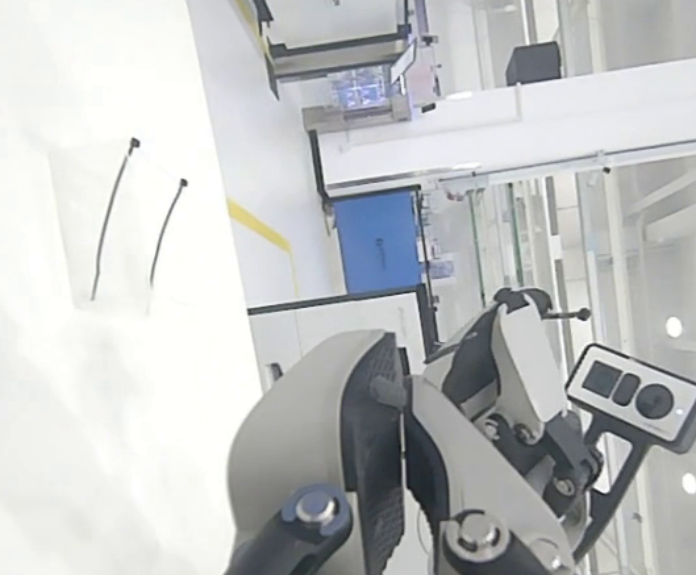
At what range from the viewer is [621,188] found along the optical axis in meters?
4.510

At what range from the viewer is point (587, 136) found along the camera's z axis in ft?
9.967

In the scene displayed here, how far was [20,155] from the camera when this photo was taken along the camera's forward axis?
355mm

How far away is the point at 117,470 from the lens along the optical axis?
39.2cm

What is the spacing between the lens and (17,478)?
0.294 metres

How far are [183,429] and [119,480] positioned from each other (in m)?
0.123

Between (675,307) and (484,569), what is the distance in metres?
4.630

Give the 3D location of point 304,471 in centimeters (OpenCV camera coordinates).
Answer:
(-0.7, 3.1, 10.1)

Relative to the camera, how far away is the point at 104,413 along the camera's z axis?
15.40 inches

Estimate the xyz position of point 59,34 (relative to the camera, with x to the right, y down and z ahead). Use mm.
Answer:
(-184, -161, 425)

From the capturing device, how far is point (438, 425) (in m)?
0.114

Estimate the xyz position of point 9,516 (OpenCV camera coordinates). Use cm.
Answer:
(-15.7, 10.6, 28.3)

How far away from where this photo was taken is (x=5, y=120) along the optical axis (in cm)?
34.7

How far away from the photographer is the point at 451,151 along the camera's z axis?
338.0cm

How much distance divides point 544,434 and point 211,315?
469mm

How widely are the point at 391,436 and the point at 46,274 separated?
0.303 metres

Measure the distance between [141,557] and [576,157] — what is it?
3.090m

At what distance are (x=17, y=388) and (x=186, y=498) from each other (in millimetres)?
220
